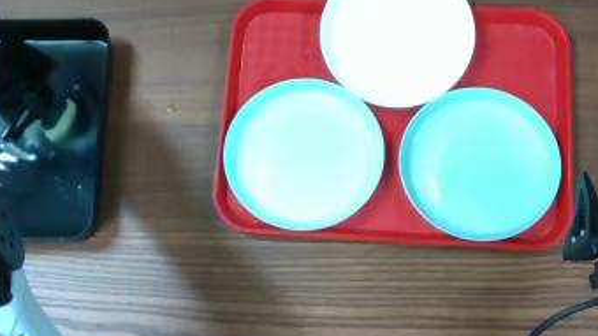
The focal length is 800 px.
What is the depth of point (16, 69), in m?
0.817
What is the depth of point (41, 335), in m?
0.604
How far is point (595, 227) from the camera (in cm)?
68.5
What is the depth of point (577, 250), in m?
0.706
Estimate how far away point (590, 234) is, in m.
0.682
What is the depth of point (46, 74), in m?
0.859
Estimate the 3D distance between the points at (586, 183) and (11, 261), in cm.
47.8
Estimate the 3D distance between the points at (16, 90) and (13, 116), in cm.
4.0
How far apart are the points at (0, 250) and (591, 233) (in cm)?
46.1
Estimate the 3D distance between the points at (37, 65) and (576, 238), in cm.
58.3
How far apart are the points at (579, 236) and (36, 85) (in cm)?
57.9
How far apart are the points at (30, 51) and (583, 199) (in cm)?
59.2
